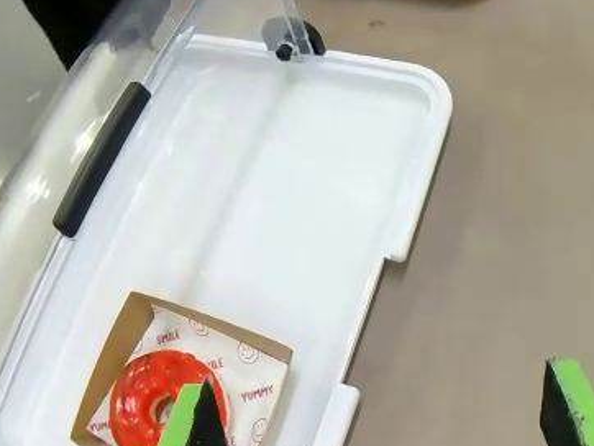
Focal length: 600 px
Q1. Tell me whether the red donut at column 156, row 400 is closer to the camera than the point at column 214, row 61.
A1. Yes

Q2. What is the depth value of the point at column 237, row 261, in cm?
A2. I'd estimate 47.7 cm.

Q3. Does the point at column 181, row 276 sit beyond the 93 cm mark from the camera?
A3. No

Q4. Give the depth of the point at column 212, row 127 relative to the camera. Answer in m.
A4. It's roughly 0.544 m from the lens.

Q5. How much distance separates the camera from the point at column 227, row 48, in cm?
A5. It's about 56.1 cm away.

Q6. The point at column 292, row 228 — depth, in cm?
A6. Maybe 47.8 cm.

